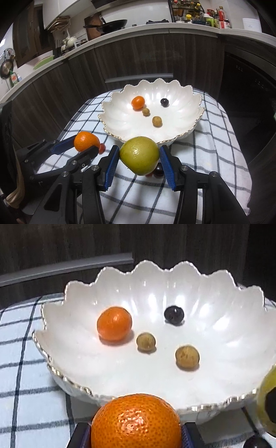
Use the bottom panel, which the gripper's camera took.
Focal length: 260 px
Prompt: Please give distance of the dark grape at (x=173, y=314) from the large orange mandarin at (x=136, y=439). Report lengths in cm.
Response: It comes to 27.2 cm.

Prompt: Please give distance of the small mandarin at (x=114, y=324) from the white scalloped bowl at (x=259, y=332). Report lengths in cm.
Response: It comes to 17.7 cm.

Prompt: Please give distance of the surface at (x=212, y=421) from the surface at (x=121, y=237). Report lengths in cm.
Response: It comes to 65.5 cm.

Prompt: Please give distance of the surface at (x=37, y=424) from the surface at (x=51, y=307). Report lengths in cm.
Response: It comes to 14.2 cm.

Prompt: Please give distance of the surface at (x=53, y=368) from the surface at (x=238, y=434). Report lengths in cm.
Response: It comes to 18.0 cm.

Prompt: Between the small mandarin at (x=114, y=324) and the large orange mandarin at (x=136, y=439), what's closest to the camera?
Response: It looks like the large orange mandarin is nearer.

